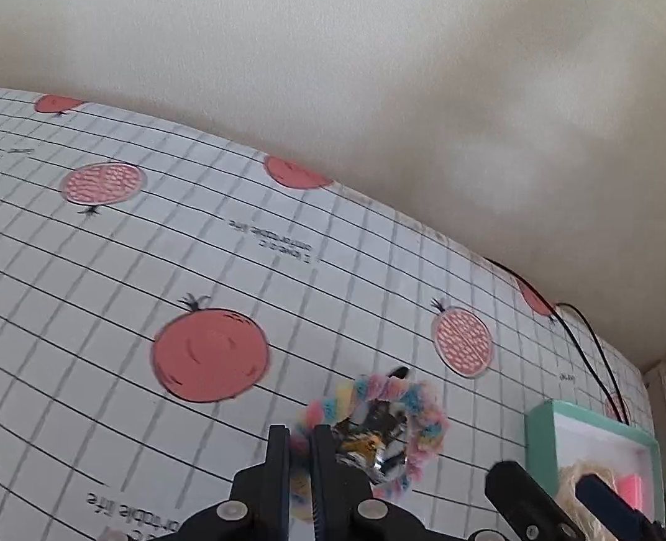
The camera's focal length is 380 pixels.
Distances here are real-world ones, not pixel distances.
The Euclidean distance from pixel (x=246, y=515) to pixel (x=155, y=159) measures 31.9 centimeters.
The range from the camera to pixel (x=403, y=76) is 35.2 centimeters.
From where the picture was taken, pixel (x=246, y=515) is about 6.4 centimeters away.
